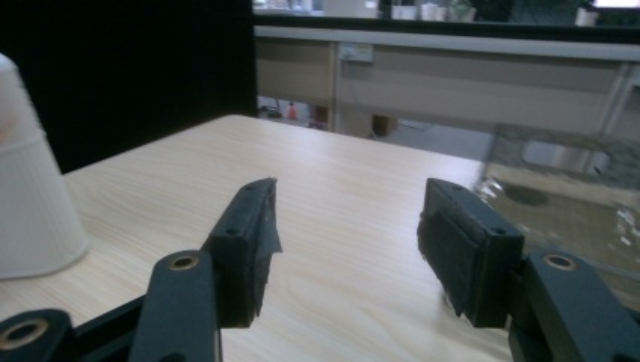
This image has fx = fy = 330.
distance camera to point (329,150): 19.6 in.
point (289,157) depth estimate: 18.8 in.
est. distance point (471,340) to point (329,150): 13.1 in.
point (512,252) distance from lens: 2.8 in.
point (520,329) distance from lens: 2.7 in.
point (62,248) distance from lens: 10.9 in.
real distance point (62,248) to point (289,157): 11.1 in.
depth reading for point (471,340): 8.5 in.
